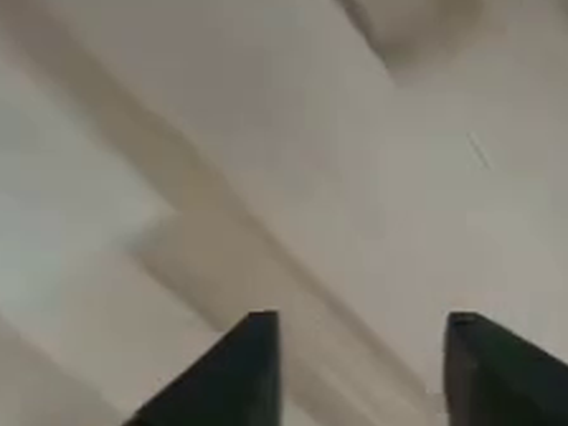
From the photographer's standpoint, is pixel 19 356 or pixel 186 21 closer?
pixel 186 21

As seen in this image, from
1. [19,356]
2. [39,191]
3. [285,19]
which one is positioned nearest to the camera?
[285,19]

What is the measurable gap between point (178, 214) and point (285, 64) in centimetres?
3.4

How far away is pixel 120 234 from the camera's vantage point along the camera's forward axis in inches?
5.78

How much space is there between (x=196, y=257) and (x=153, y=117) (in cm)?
2.9

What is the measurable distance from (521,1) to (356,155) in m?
0.035

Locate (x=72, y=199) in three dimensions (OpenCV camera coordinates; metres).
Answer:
(-0.036, -0.002, 0.143)

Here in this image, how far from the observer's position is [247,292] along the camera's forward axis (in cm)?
15.4

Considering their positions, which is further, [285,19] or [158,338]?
[158,338]

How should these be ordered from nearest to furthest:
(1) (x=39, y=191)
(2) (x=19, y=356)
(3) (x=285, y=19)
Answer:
(3) (x=285, y=19)
(1) (x=39, y=191)
(2) (x=19, y=356)

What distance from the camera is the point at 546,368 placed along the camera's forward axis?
8.8 cm

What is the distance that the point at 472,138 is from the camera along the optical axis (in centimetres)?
13.1

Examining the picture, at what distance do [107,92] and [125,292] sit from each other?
42 mm

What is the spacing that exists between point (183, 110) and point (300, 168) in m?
0.021

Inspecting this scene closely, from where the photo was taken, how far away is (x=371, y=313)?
0.507ft

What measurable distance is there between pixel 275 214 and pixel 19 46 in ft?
0.161

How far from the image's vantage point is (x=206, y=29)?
4.84 inches

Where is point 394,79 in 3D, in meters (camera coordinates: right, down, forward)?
(0.017, -0.020, 0.126)

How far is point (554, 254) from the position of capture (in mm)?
145

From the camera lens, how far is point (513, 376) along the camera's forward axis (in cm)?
8.6

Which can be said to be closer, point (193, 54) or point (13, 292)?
point (193, 54)

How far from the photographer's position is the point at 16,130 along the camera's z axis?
0.135 m

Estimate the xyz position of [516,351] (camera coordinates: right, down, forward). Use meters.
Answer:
(0.026, 0.016, 0.094)
